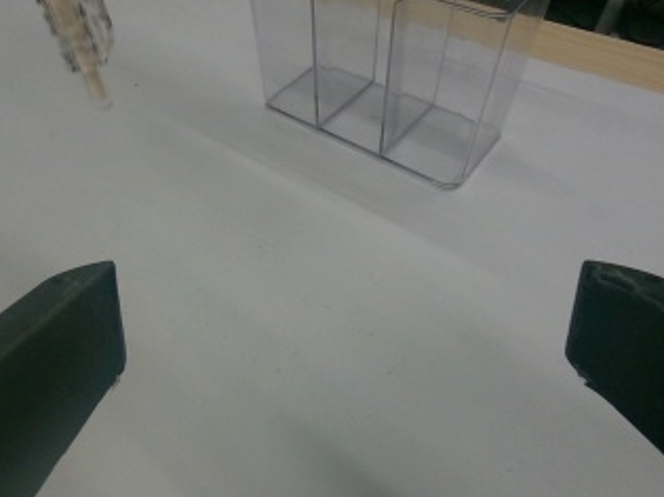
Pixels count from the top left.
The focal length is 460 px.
> Check which of the point at (584, 163) and the point at (95, 434) is farther from the camera.
the point at (584, 163)
> Which is closer to the camera if you compare the point at (106, 163) and the point at (490, 32)?
the point at (490, 32)
> From the point at (81, 131), how far is the point at (584, 163)? Round it. Spell it out.
twenty-eight centimetres
> Depth estimate for the point at (237, 474), please. Round it. Spell it out.
fifteen centimetres
> What's the depth to the point at (81, 131)? Round it. Spell it out.
twenty-six centimetres
> Is the gap between the camera and the point at (452, 194) smaller than 10 centimetres?
nope
> Can you estimate how far the point at (490, 32) is from the point at (237, 474)? Round it. Spell it out.
eighteen centimetres
